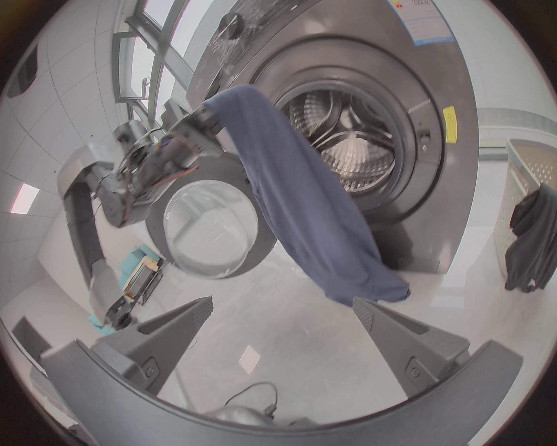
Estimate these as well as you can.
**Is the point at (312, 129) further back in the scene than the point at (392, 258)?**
Yes

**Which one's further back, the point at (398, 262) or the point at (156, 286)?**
The point at (156, 286)

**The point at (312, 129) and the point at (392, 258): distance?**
56.6 cm

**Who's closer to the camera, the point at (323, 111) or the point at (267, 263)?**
The point at (323, 111)

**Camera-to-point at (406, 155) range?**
20.2 cm

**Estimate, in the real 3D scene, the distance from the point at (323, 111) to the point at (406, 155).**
38.8 cm

